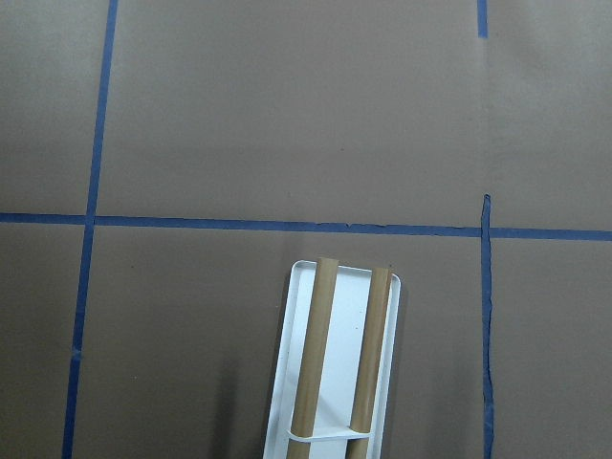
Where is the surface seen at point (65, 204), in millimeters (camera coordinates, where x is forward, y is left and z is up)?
(466, 252, 29)

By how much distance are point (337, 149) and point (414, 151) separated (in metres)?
0.079

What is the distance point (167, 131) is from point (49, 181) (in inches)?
5.36

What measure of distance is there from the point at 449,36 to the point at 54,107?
1.411 ft

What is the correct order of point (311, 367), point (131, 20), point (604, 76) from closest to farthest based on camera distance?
point (311, 367), point (604, 76), point (131, 20)

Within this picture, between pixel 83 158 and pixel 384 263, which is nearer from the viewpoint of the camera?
pixel 384 263

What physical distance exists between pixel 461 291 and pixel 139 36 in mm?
435

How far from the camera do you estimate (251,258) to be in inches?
17.65

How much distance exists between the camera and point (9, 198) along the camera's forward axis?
47.0 cm

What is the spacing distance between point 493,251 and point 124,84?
16.62 inches

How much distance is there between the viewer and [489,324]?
42.7 cm

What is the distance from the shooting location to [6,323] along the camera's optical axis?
1.481 feet

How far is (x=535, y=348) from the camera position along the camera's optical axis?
422 millimetres

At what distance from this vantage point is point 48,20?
49.7 cm

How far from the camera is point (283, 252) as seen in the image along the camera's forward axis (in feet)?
1.469

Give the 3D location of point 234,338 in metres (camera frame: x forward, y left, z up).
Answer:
(0.438, 0.071, -0.105)

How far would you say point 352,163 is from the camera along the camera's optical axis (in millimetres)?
456

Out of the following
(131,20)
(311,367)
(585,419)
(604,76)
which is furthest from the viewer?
(131,20)

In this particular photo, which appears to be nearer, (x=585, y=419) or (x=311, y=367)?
(x=311, y=367)

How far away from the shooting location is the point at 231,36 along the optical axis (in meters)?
0.482

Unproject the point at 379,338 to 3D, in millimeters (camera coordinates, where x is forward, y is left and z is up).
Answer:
(325, -53, -78)

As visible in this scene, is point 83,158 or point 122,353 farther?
point 83,158

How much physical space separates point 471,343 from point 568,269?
0.119m
